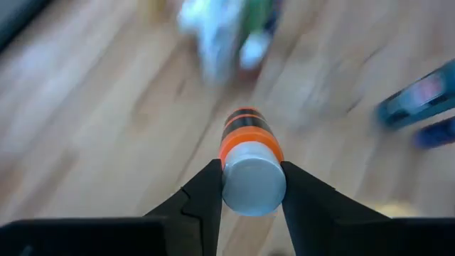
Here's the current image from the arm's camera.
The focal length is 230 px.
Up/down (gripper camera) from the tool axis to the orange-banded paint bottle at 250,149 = Up.
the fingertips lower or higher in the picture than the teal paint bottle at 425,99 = Lower.
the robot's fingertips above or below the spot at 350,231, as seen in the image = Above.
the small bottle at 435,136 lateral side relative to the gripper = Right.
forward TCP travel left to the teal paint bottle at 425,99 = 7 in.
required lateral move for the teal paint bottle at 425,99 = Right.
